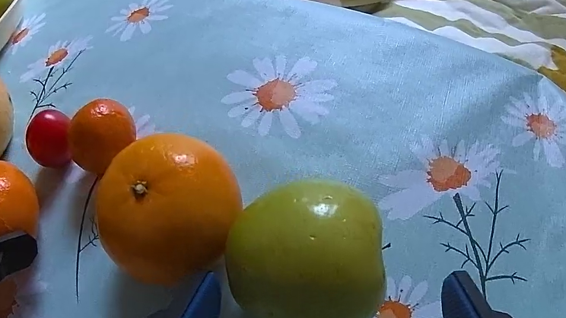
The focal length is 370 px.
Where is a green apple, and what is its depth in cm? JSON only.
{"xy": [307, 258], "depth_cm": 10.0}
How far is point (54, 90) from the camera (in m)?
0.195
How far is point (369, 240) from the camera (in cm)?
10.6
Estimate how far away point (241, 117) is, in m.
0.183
